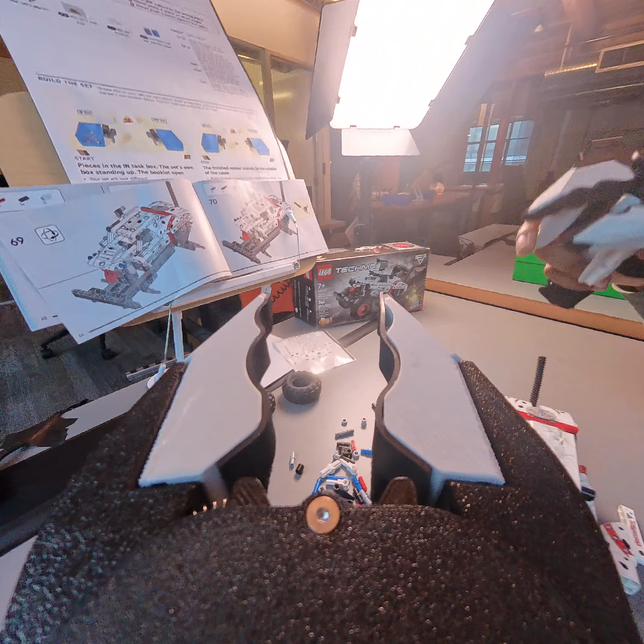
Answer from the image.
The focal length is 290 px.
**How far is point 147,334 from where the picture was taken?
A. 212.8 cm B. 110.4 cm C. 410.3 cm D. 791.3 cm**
A

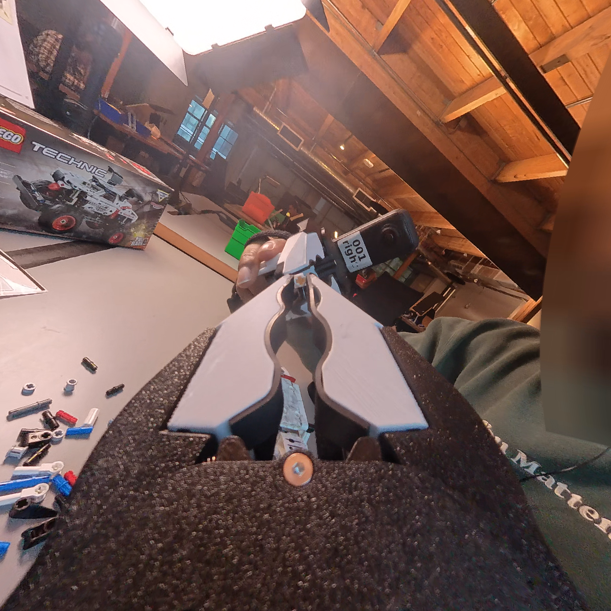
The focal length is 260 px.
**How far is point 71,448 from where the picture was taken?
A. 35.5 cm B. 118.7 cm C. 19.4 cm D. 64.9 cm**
C

